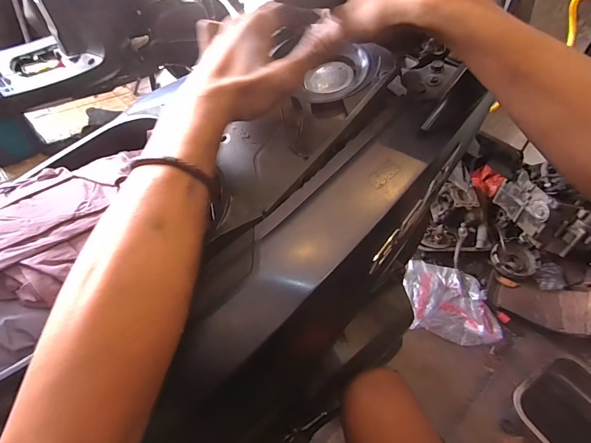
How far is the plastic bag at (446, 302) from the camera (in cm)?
106.6
